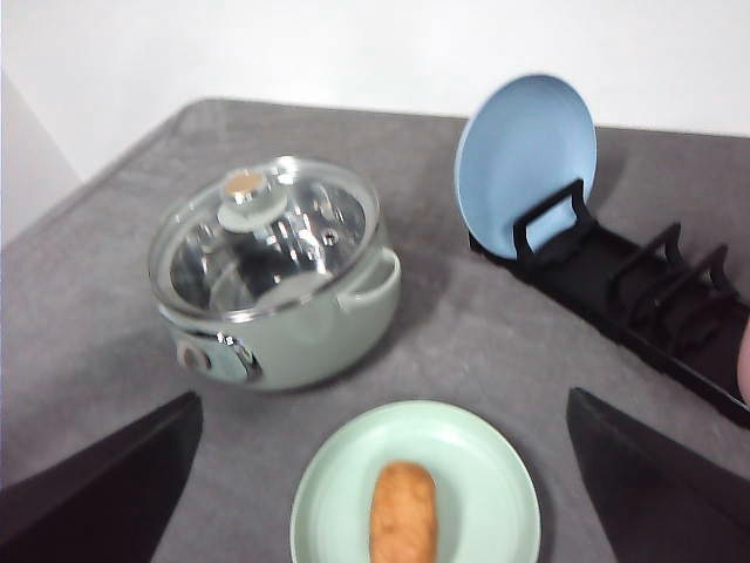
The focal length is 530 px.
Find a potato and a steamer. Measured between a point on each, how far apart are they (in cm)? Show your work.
Potato: pixel (404, 511), depth ≈ 40.1 cm
Steamer: pixel (283, 276), depth ≈ 64.1 cm
Difference across the image ≈ 22.7 cm
Depth difference = 64.1 - 40.1 = 24.0 cm
Straight-line distance = √(difference across the image² + depth difference²) = √(22.7² + 24.0²) = 33.0 cm
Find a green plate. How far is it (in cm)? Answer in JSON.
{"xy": [492, 481], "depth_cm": 45.1}
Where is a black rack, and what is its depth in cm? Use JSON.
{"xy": [633, 294], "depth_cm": 54.7}
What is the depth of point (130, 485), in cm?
8.3
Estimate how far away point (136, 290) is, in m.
0.719
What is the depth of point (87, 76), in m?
1.253
